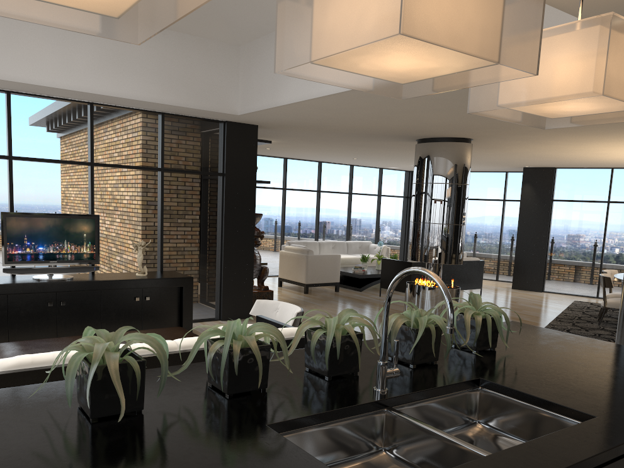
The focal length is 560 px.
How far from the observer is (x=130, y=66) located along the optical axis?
6295 mm

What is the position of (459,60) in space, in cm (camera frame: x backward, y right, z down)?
(-162, 42, -49)

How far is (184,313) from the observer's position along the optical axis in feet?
21.9

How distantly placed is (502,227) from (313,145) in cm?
627

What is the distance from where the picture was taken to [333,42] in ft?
4.93

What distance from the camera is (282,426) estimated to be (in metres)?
1.46

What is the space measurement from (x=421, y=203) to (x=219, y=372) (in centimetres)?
711

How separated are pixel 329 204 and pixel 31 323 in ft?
29.0

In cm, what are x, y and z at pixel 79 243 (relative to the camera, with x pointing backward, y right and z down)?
(-623, -259, 11)

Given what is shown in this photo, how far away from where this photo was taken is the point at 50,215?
6038 millimetres

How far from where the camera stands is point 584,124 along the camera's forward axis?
2.43 meters

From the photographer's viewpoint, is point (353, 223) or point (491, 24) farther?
point (353, 223)

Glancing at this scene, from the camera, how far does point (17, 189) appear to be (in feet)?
20.6

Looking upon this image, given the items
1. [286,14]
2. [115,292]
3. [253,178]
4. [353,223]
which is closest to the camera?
[286,14]

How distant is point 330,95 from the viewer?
5583 millimetres

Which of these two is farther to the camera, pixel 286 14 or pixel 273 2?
pixel 273 2

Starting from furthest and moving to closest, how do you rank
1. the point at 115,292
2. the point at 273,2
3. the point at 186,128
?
the point at 186,128
the point at 115,292
the point at 273,2

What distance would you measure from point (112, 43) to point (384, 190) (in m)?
9.59

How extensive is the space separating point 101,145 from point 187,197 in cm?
125

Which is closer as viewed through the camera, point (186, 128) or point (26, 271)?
point (26, 271)

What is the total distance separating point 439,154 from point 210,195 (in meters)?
3.37

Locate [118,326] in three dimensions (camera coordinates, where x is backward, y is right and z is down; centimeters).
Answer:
(-630, -222, 106)

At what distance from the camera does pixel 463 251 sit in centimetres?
834
